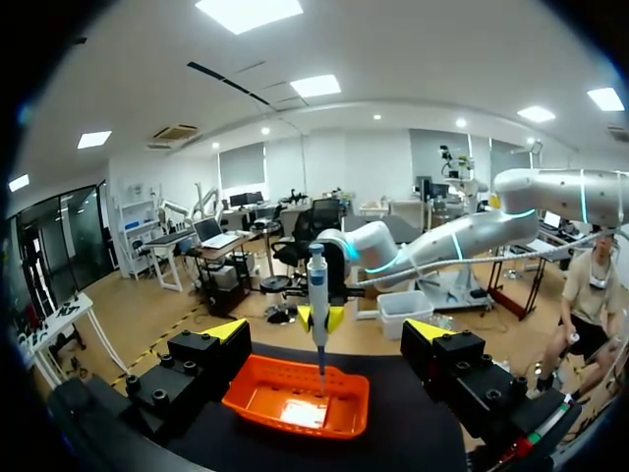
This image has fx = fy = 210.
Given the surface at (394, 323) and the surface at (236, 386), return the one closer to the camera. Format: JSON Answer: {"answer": "surface at (236, 386)"}
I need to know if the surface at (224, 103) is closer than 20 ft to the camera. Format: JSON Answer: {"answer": true}
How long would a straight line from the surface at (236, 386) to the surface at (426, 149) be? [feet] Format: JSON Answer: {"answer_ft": 17.8}
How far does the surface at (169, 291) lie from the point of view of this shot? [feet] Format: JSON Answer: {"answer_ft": 8.0}
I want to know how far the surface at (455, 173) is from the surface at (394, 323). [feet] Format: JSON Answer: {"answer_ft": 4.9}
